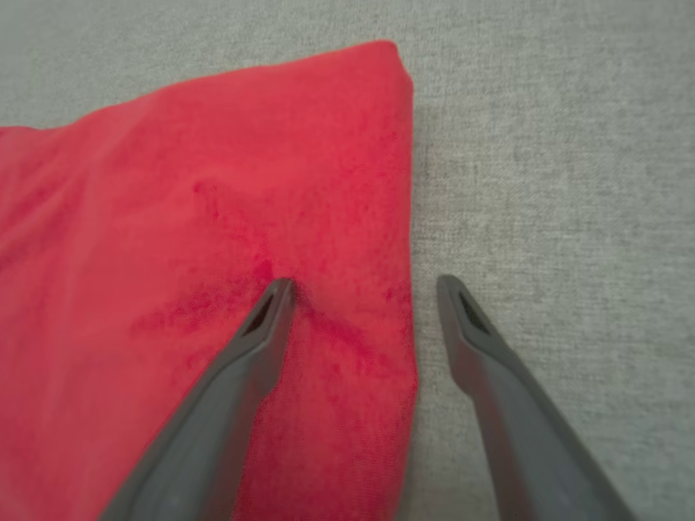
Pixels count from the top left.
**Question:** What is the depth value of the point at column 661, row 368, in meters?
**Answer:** approximately 0.083 m

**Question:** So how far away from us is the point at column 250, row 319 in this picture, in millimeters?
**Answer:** approximately 89 mm

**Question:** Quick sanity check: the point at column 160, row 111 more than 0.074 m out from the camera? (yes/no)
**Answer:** yes

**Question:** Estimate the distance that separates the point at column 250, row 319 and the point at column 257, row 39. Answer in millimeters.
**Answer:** approximately 140 mm

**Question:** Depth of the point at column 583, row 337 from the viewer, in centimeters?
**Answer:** approximately 8.9 cm

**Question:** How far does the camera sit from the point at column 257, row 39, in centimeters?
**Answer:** approximately 16.4 cm

